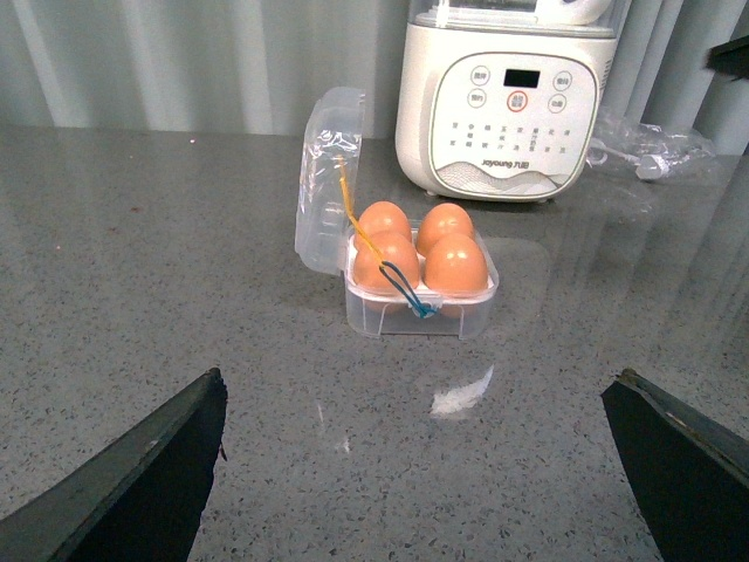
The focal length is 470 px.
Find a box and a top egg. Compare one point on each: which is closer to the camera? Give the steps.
Box: pixel (323, 242), depth ≈ 27.7 cm
Top egg: pixel (446, 219), depth ≈ 33.0 cm
Compare the depths: 27.7 < 33.0
Closer to the camera: box
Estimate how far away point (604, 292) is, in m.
0.37
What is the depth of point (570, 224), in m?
0.48
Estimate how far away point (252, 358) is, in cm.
28.4
